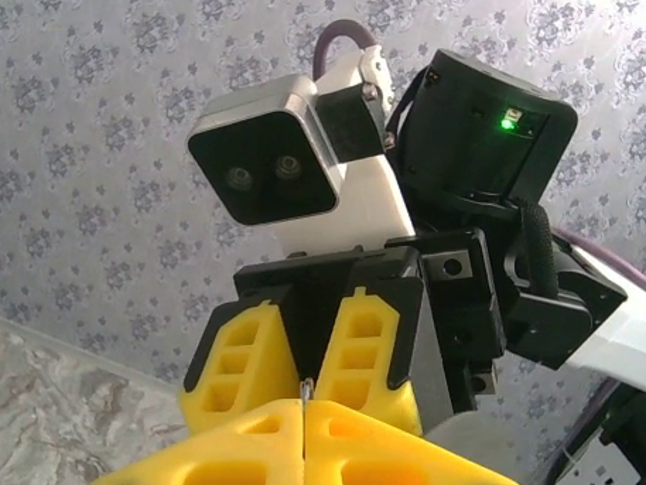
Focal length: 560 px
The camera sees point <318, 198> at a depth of 7 in.
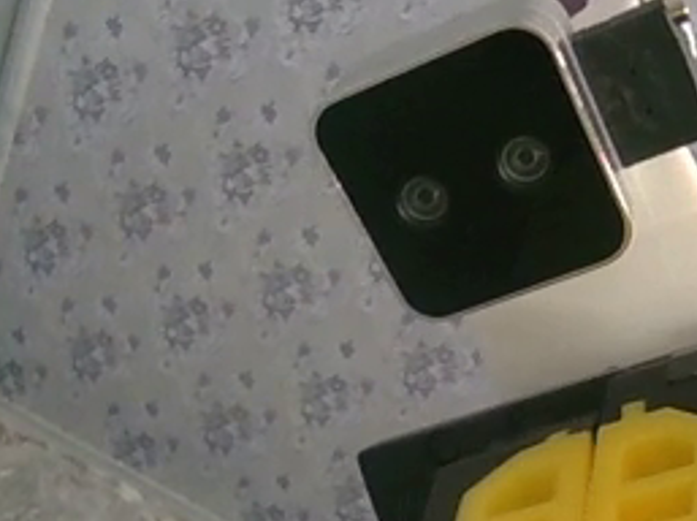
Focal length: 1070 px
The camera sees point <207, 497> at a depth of 34 in.
